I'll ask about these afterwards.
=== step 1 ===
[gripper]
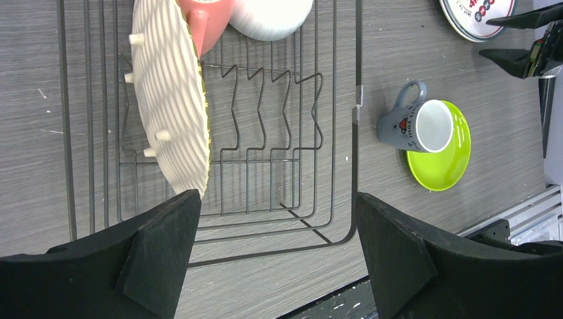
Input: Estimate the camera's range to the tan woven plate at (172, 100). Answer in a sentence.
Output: From the lens, the tan woven plate at (172, 100) is about 18.3 centimeters away.
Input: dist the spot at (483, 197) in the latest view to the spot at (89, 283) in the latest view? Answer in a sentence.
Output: The 3D distance between the spot at (483, 197) in the latest view and the spot at (89, 283) in the latest view comes to 66.2 centimeters.
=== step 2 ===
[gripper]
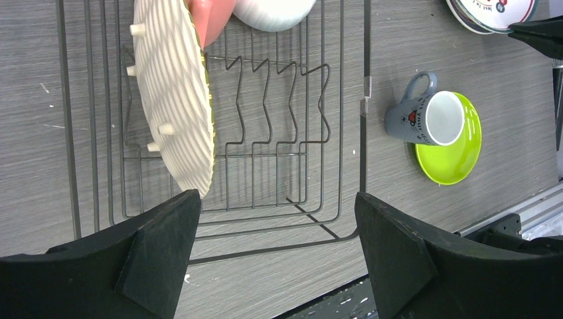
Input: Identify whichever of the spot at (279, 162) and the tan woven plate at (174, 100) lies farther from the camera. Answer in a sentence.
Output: As for the spot at (279, 162) and the tan woven plate at (174, 100), the farther away is the spot at (279, 162).
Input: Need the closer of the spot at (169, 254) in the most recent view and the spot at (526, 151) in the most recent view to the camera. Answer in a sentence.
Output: Between the spot at (169, 254) in the most recent view and the spot at (526, 151) in the most recent view, the one that comes first in depth is the spot at (169, 254) in the most recent view.
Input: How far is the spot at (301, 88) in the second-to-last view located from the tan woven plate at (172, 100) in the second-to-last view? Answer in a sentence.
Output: The spot at (301, 88) in the second-to-last view and the tan woven plate at (172, 100) in the second-to-last view sit about 23.6 centimeters from each other.
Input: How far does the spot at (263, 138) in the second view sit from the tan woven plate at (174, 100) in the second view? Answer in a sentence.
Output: A string stretched from the tan woven plate at (174, 100) in the second view to the spot at (263, 138) in the second view would measure 19.0 centimeters.
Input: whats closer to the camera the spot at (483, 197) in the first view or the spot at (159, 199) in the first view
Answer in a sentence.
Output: Of the spot at (483, 197) in the first view and the spot at (159, 199) in the first view, the shallower in depth is the spot at (159, 199) in the first view.
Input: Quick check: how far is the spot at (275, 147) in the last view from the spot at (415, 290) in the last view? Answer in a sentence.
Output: As the crow flies, the spot at (275, 147) in the last view to the spot at (415, 290) in the last view is 29.1 centimeters.
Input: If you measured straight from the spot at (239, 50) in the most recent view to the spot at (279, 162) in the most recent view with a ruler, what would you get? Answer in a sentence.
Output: From the spot at (239, 50) in the most recent view to the spot at (279, 162) in the most recent view it is 14.6 centimeters.
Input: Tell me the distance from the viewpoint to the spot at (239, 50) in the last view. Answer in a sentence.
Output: The depth of the spot at (239, 50) in the last view is 34.5 centimeters.
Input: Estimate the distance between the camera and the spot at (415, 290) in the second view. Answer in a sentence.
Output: The depth of the spot at (415, 290) in the second view is 8.4 centimeters.
